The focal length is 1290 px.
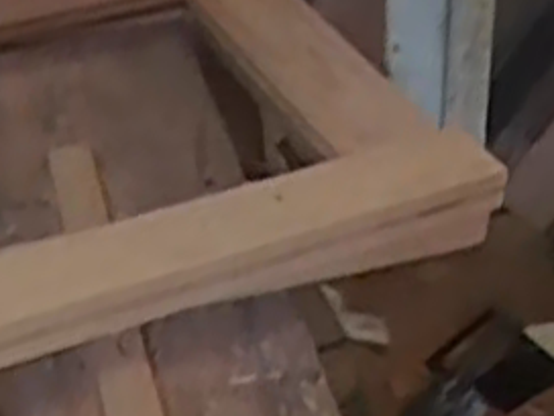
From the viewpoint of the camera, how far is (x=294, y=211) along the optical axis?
81.2cm

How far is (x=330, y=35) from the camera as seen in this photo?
92.9 centimetres

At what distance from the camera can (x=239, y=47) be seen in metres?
0.981

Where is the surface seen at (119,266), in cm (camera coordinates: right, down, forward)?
(-9.6, 3.5, 78.2)

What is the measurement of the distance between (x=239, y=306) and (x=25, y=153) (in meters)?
0.214

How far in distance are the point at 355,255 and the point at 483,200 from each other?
9.8 cm

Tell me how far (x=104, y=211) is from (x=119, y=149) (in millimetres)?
75

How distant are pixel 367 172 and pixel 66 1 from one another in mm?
331

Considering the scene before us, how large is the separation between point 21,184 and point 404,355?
96.1 centimetres

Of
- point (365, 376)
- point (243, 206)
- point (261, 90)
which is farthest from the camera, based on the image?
point (365, 376)

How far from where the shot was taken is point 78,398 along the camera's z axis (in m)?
0.794

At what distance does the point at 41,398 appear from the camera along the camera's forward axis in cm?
80.3

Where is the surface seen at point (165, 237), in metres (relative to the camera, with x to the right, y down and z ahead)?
(-0.068, 0.018, 0.792)

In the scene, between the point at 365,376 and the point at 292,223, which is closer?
the point at 292,223

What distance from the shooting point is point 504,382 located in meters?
1.661

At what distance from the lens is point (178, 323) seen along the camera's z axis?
0.829m

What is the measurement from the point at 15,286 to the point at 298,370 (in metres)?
0.189

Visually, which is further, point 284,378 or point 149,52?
point 149,52

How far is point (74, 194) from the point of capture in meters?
0.906

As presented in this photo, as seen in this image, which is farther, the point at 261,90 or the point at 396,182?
the point at 261,90

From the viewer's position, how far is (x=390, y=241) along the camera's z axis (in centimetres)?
84.6

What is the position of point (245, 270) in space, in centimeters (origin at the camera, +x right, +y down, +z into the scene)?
(-2.0, 3.9, 81.1)

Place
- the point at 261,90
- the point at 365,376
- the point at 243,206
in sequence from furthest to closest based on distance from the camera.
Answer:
the point at 365,376, the point at 261,90, the point at 243,206
